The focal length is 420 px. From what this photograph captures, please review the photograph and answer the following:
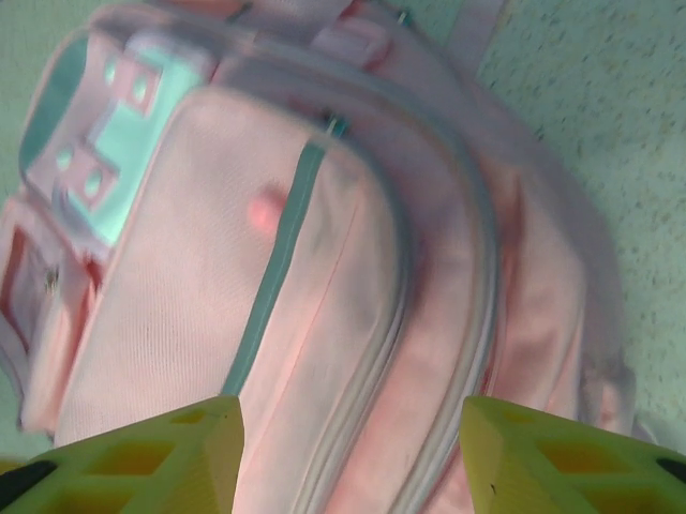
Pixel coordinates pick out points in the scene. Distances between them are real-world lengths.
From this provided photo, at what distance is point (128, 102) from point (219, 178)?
10.5cm

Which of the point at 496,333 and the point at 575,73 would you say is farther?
the point at 575,73

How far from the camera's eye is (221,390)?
186mm

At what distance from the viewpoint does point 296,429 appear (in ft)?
0.532

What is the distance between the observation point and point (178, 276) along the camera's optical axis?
0.200m

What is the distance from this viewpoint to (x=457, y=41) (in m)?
0.273

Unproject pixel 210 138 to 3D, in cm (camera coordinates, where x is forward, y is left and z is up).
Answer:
(18.0, 5.8, 5.3)

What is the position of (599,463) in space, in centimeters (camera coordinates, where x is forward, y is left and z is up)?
(6.7, -4.1, -3.3)

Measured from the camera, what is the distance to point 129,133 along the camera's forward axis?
232 millimetres

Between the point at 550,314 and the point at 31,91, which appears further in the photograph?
the point at 31,91

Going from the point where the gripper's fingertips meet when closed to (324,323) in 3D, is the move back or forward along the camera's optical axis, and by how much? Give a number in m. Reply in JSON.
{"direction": "forward", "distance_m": 0.061}

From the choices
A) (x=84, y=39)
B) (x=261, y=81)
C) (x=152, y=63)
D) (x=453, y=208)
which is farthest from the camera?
(x=84, y=39)

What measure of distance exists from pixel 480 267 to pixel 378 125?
7.0 cm

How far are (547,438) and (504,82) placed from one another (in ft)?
0.804

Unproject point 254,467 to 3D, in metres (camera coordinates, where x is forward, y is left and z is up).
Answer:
(0.171, 0.037, -0.084)

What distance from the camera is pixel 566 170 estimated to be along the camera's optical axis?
24.3cm

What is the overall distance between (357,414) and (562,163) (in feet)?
0.624

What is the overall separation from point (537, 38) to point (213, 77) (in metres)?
0.193

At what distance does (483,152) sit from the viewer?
0.171 metres

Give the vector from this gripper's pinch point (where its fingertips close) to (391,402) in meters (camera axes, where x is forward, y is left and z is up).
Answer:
(0.060, -0.016, -0.017)

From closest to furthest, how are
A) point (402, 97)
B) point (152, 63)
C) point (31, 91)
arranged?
1. point (402, 97)
2. point (152, 63)
3. point (31, 91)

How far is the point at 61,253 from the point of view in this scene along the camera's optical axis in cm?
24.3

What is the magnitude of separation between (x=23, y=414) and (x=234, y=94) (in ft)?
0.784

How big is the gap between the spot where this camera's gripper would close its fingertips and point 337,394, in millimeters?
65

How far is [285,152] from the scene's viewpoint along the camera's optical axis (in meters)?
0.160

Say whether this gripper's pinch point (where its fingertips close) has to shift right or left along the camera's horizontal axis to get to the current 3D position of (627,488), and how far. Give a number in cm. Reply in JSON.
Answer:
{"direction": "right", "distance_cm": 3.8}

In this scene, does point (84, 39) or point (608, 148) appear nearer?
point (608, 148)
